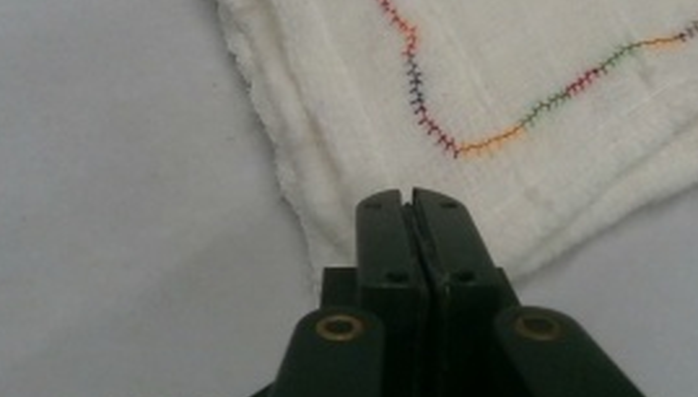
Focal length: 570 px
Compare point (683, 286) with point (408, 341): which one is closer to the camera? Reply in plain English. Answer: Point (408, 341) is closest.
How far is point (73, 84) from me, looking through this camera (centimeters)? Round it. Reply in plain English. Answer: The depth is 13 centimeters.
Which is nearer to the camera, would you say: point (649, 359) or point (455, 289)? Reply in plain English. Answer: Should be point (455, 289).
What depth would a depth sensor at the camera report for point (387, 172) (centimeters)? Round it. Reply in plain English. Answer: About 12 centimeters.
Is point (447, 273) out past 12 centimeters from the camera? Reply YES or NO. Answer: NO
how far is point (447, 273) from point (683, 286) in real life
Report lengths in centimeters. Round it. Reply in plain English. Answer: About 9 centimeters apart.
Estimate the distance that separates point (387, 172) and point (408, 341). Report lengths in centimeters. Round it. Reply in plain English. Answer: roughly 5 centimeters
